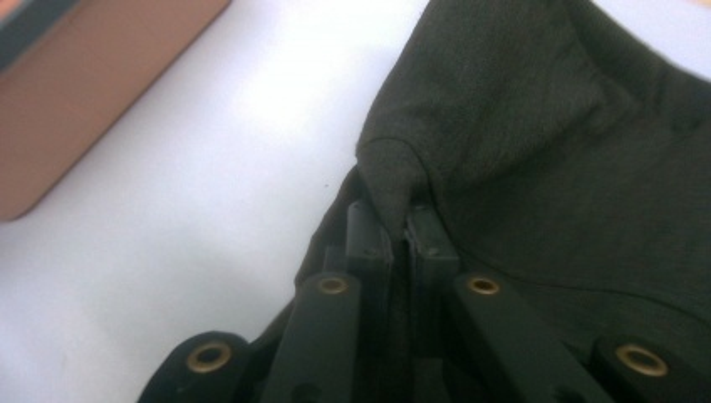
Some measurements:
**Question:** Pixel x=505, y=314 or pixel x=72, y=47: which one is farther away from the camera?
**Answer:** Pixel x=72, y=47 lies farther out.

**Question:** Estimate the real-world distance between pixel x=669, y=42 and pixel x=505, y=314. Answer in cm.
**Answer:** Close to 27.3 centimetres.

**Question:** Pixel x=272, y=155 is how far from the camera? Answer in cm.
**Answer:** Close to 23.9 centimetres.

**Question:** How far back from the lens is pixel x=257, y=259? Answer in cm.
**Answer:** Looks like 21.9 centimetres.

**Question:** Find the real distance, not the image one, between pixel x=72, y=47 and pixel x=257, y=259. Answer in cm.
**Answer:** Looks like 16.7 centimetres.

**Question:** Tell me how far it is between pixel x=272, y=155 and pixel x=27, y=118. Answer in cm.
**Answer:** Around 14.4 centimetres, point to point.

